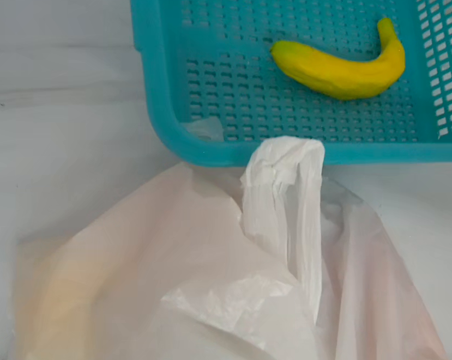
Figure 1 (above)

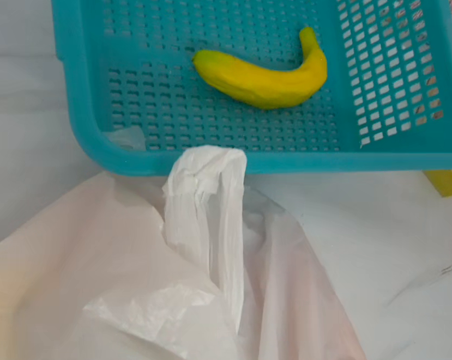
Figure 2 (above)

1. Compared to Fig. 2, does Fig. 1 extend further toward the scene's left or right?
left
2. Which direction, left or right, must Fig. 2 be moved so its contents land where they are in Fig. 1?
right
